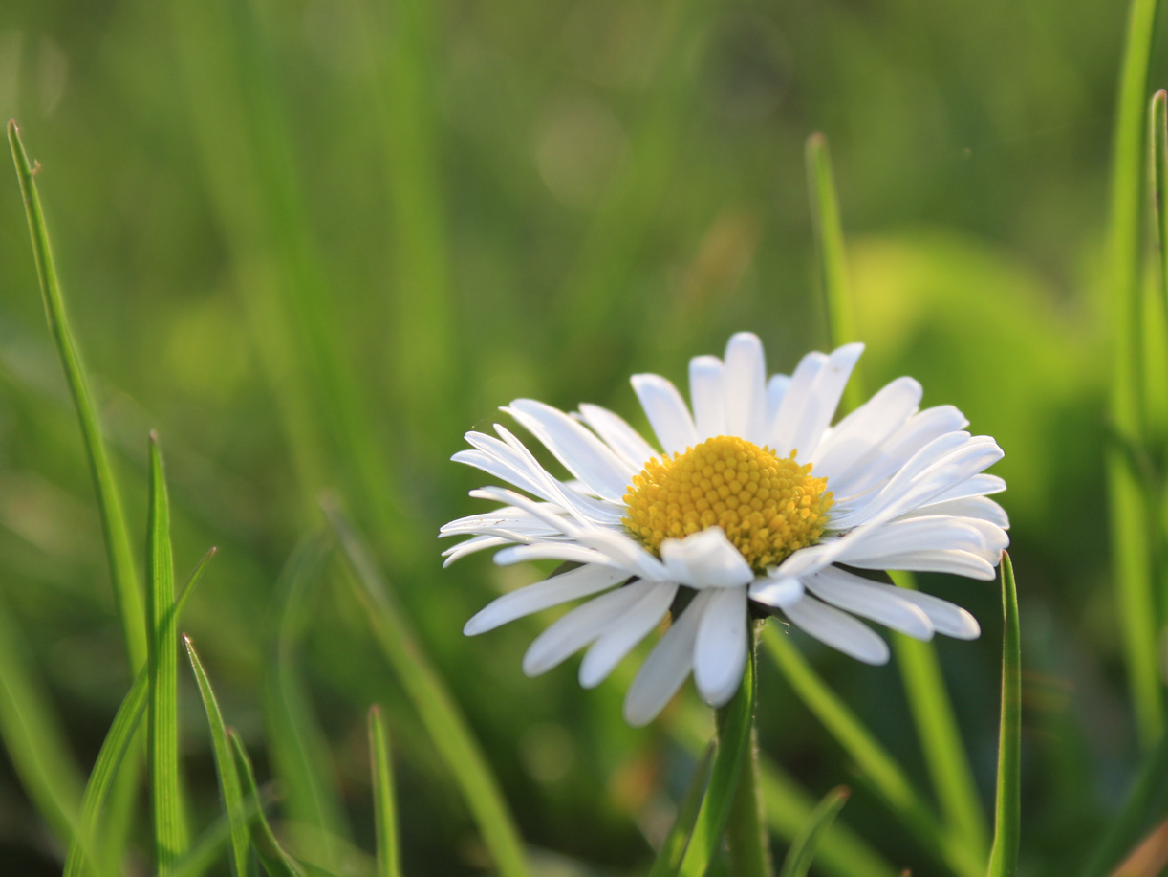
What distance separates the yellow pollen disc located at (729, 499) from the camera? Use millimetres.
57

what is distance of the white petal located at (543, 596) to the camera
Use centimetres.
5

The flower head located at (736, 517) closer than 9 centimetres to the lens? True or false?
True

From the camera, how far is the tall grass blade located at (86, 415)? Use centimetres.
6

